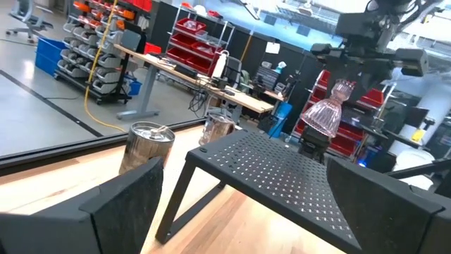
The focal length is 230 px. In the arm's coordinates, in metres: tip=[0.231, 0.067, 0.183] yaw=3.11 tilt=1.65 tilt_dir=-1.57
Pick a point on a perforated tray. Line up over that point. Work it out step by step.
Perforated tray: at (275, 175)
Where the gripper would land: below the picture
Offset right in the picture ≈ 0.075 m
Offset up in the picture ≈ 0.156 m
Picture right, in the arm's axes = (cos(yaw), sin(yaw)) = (cos(3.11), sin(3.11)) = (-1.000, 0.032)
Picture up, in the arm's axes = (-sin(yaw), cos(yaw)) = (-0.032, -1.000)
Move = offset right × picture right + offset up × picture up = 0.075 × (-1.000, 0.032) + 0.156 × (-0.032, -1.000) = (-0.080, -0.154) m
Goal = tip + move = (0.231, 0.067) + (-0.080, -0.154) = (0.151, -0.087) m
Length of the move = √((-0.080)² + (-0.154)²) = 0.174 m
Lined up before moving (within 0.02 m)? 0.174 ≥ 0.02, so no
